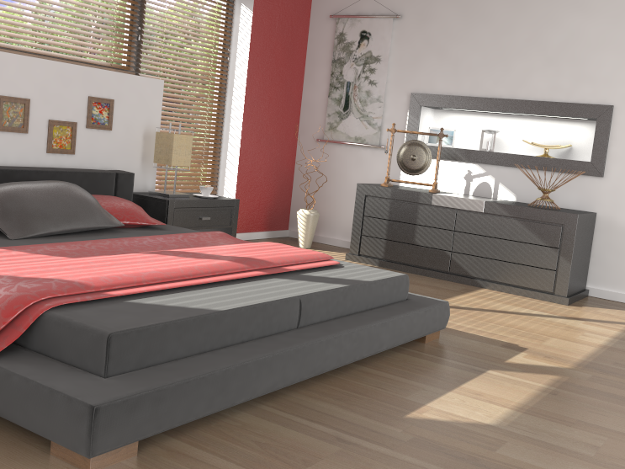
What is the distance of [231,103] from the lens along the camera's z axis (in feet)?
20.2

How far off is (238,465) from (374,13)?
4.95m

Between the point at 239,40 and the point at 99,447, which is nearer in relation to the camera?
the point at 99,447

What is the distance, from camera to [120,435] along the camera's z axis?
1.96m

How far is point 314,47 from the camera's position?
6618 mm

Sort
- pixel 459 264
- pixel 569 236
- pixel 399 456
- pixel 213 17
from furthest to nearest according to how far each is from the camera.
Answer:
pixel 213 17 > pixel 459 264 > pixel 569 236 > pixel 399 456

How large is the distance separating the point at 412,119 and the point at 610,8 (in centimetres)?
169

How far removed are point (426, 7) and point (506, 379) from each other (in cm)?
378

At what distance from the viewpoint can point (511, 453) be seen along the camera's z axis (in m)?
2.33

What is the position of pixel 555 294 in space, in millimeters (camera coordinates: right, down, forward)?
(1624, 399, 4960)

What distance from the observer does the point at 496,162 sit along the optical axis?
225 inches

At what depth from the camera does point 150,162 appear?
5.20m

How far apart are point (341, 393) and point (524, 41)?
3.79 meters

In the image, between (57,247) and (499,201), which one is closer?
(57,247)

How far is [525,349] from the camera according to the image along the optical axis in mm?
3629

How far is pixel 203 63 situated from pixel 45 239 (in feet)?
9.10

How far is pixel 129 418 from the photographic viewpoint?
1.97 meters

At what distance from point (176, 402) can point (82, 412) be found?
0.29 metres

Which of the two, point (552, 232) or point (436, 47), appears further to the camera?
point (436, 47)

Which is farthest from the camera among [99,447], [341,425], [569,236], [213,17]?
[213,17]

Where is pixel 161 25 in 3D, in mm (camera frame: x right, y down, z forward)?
(-1104, -1523, 5438)

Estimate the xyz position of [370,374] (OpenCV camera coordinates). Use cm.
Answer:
(23, 56, 299)

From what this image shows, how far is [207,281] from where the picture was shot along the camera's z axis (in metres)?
2.83
